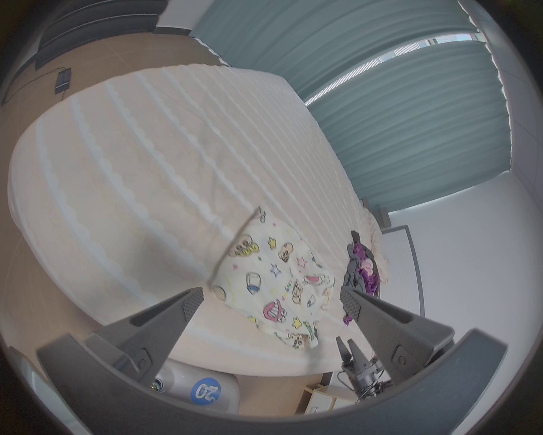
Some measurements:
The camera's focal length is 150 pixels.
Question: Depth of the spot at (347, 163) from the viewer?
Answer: 154.9 centimeters from the camera.

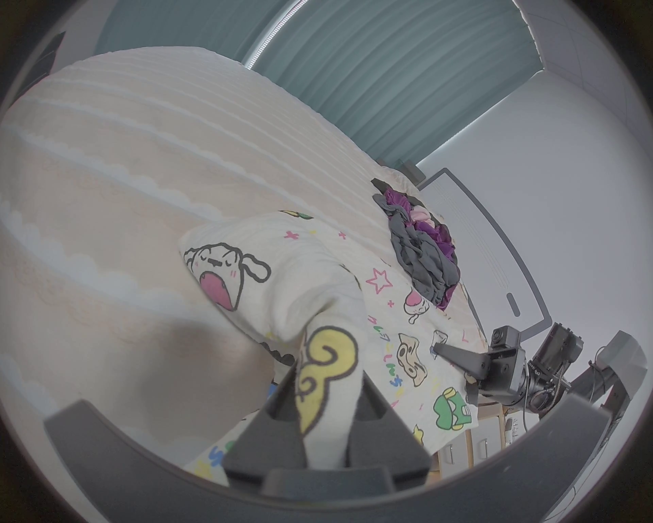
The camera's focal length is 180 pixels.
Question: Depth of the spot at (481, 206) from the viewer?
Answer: 102.4 centimeters from the camera.

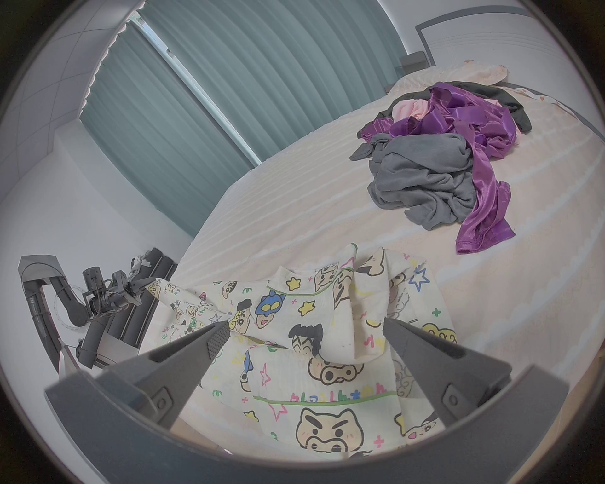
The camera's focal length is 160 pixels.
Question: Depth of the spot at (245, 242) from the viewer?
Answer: 42.3 centimeters from the camera.

